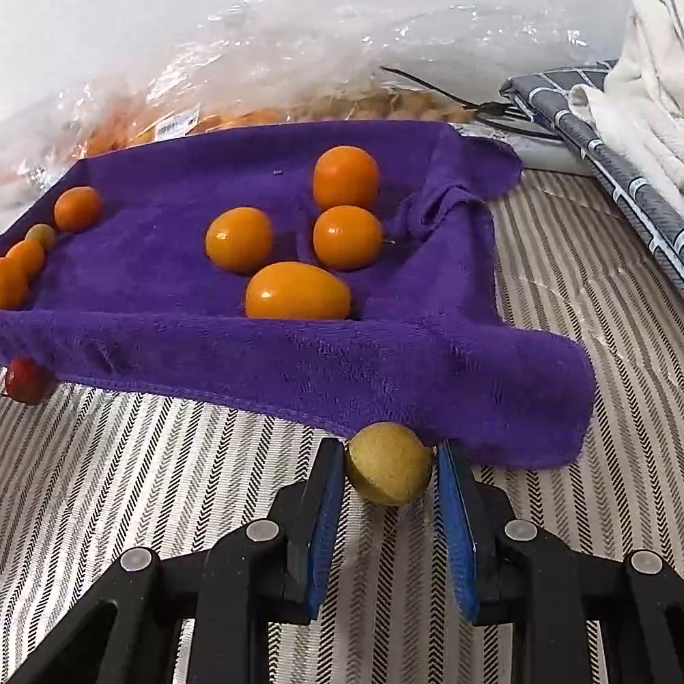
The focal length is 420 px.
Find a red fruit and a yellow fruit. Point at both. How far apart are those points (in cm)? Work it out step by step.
Red fruit: pixel (32, 389), depth: about 15.3 cm
Yellow fruit: pixel (286, 290), depth: about 15.5 cm
Offset in the image plane: about 14.6 cm
Depth offset = 15.5 - 15.3 = 0.2 cm
Distance = sqrt(offset in the image plane^2 + depth offset^2) = sqrt(14.6^2 + 0.2^2) = 14.6 cm
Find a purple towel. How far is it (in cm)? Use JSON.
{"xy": [111, 336], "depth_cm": 14.1}
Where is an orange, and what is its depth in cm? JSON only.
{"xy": [347, 173], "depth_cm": 20.9}
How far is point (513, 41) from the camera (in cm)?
26.4
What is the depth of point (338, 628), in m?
0.10
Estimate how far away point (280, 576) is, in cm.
6.9
